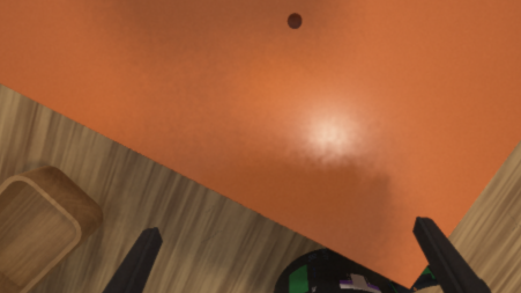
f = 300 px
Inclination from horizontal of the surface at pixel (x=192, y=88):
0°
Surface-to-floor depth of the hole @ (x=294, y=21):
0.2 inches
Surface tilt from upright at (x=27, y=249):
90°
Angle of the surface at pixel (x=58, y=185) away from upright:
0°
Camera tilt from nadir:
12°
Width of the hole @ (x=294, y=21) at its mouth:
0.2 inches
